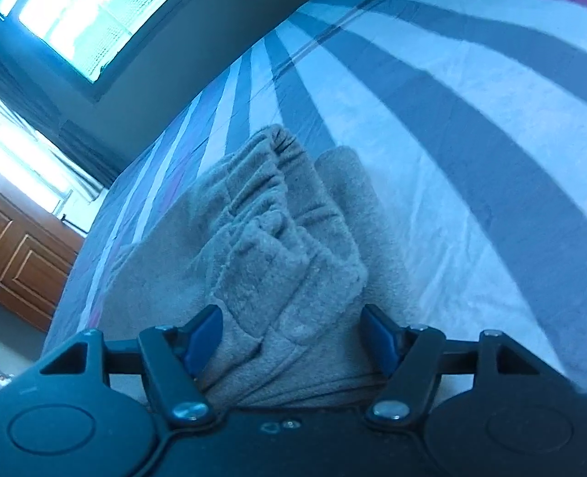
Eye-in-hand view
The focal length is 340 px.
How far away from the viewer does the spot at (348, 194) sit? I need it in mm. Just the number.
181

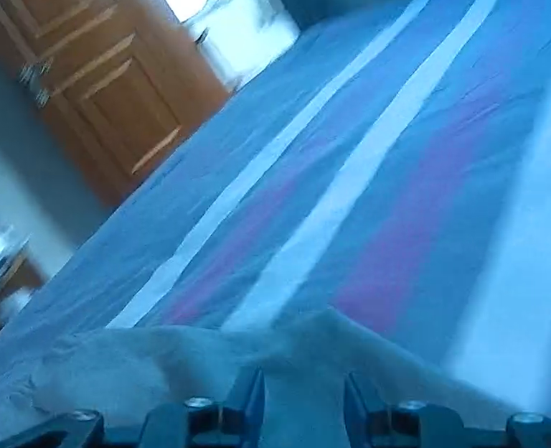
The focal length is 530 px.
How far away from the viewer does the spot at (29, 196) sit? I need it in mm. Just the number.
2003

